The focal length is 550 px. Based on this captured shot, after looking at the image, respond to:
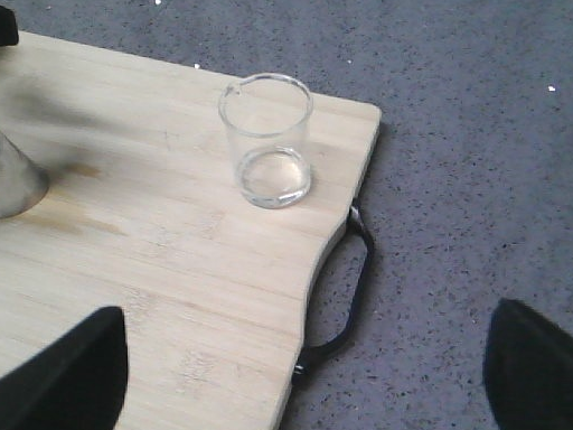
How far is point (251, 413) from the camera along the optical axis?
24.3 centimetres

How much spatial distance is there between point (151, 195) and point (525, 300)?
217 millimetres

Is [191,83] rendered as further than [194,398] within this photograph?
Yes

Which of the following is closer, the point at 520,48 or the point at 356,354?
the point at 356,354

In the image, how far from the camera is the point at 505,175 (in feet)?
1.144

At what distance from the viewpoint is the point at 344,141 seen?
347 mm

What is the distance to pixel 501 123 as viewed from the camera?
0.379 meters

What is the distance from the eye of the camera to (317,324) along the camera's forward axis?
11.31 inches

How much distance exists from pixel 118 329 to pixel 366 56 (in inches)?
14.61

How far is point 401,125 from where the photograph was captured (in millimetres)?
381

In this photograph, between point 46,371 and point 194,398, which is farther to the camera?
point 194,398

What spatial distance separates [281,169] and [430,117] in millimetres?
135

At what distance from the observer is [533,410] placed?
3.77 inches

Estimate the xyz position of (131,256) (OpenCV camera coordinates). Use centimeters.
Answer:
(-8.2, 2.2, 29.7)

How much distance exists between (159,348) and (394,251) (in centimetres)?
13.8

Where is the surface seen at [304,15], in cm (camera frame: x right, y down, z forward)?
(1.6, -17.4, 47.2)

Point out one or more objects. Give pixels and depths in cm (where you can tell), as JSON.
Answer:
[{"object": "speckled grey counter", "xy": [489, 160], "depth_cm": 35.7}, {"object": "black handle", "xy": [364, 277], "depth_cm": 29.0}, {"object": "beaker", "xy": [268, 142]}]

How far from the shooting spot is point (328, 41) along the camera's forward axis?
1.463 ft
